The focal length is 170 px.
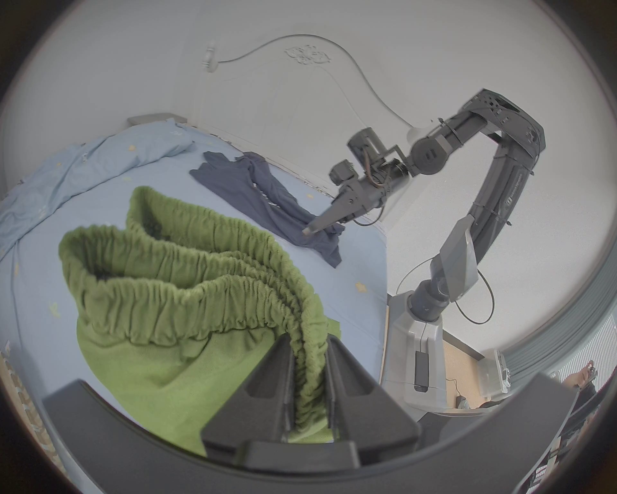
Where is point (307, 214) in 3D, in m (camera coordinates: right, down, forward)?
(-0.003, -0.096, 0.490)

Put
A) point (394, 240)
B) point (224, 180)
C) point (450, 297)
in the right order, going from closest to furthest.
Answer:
point (450, 297), point (224, 180), point (394, 240)

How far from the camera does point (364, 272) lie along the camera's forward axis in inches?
18.34

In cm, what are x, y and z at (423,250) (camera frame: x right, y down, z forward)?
(58.3, 1.6, 74.3)

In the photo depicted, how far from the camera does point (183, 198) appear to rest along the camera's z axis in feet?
1.244

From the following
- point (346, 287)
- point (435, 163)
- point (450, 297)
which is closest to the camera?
point (435, 163)

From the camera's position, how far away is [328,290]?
371mm

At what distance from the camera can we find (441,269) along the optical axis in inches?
10.72

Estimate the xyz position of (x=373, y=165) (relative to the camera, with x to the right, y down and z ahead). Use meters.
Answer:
(0.102, -0.130, 0.238)

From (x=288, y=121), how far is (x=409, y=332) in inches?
35.89

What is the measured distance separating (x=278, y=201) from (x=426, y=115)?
67.2 cm

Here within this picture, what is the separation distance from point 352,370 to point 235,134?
109.8 centimetres

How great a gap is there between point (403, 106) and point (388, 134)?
0.434 feet

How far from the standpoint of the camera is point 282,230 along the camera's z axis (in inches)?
17.00

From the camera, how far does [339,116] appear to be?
1.928ft

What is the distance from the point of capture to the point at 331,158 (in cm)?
69.4

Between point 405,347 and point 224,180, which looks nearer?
point 405,347

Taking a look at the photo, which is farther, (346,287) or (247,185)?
(247,185)

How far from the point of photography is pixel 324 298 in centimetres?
35.0

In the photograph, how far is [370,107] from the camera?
20.68 inches

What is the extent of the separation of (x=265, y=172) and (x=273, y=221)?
10.37 inches

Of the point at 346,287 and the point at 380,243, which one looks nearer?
the point at 346,287

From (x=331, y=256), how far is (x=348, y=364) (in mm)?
385
